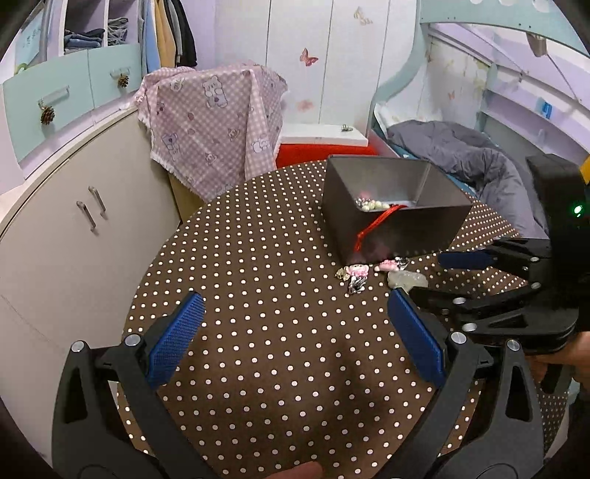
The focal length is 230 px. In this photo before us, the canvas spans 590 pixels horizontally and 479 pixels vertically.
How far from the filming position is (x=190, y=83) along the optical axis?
2.175 feet

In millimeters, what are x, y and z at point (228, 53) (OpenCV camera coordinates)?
(-432, -1119, 1104)

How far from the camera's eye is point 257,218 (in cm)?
25.0

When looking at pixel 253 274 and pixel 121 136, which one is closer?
pixel 253 274

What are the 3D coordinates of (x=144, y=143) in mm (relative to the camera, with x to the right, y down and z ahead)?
(-602, -335, 715)

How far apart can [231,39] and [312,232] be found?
1.51 meters

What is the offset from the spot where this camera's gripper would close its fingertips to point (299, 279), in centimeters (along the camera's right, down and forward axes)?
(0.4, 1.0, 6.4)

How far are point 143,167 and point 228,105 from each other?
413 millimetres

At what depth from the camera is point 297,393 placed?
0.12 meters

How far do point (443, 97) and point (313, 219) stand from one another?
6.317ft

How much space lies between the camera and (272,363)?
0.453 ft

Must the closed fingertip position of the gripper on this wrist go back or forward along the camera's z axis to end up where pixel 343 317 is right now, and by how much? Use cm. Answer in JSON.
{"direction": "forward", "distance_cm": 3.7}

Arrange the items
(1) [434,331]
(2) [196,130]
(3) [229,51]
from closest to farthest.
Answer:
(1) [434,331]
(2) [196,130]
(3) [229,51]

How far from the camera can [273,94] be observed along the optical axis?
1.10 m

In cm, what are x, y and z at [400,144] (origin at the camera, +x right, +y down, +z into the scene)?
(62.5, -49.5, 119.8)

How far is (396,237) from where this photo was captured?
188 mm

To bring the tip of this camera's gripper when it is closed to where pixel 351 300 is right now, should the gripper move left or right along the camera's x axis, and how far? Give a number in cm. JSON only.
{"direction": "right", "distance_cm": 4.7}

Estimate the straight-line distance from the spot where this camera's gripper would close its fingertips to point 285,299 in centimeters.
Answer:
5.4

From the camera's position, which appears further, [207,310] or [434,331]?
[207,310]

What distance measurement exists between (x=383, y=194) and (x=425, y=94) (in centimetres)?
171.9

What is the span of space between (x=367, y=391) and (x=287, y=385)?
5.5 cm

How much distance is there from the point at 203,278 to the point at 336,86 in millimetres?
1578

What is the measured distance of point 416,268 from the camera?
0.676 feet

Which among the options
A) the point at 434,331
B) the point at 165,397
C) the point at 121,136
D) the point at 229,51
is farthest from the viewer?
the point at 229,51

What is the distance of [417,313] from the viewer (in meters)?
0.08

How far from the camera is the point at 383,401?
0.377 feet

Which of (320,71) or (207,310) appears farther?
(320,71)
